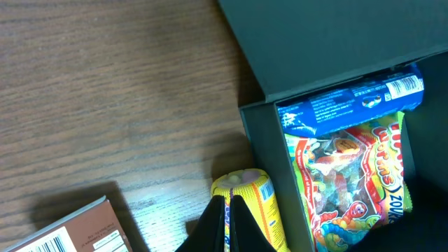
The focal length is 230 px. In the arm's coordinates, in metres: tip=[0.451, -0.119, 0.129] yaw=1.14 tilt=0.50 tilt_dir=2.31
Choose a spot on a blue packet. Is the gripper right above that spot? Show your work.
Blue packet: at (380, 95)
Where the gripper would land: (196, 159)
Error right in the picture ≈ 0.168 m
Error up in the picture ≈ 0.065 m
Picture right, in the arm's axes = (cos(yaw), sin(yaw)) = (cos(1.14), sin(1.14)) = (0.418, 0.909)
Picture up, in the arm's axes = (-sin(yaw), cos(yaw)) = (-0.909, 0.418)
Move = error right × picture right + error up × picture up = 0.168 × (0.418, 0.909) + 0.065 × (-0.909, 0.418) = (0.011, 0.180) m
New position = tip + move = (0.451, -0.119) + (0.011, 0.180) = (0.462, 0.061) m
Length of the move = √(0.011² + 0.180²) = 0.180 m
Lined up (within 0.02 m)? 0.180 ≥ 0.02, so no
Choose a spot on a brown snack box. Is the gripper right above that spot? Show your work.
Brown snack box: at (87, 232)
Where the gripper would land: (196, 159)
Error right in the picture ≈ -0.089 m
Error up in the picture ≈ -0.053 m
Picture right, in the arm's axes = (cos(yaw), sin(yaw)) = (cos(1.14), sin(1.14)) = (0.418, 0.909)
Picture up, in the arm's axes = (-sin(yaw), cos(yaw)) = (-0.909, 0.418)
Move = error right × picture right + error up × picture up = -0.089 × (0.418, 0.909) + (-0.053) × (-0.909, 0.418) = (0.011, -0.103) m
New position = tip + move = (0.451, -0.119) + (0.011, -0.103) = (0.462, -0.222) m
Length of the move = √(0.011² + (-0.103)²) = 0.104 m
Lined up (within 0.02 m)? 0.104 ≥ 0.02, so no
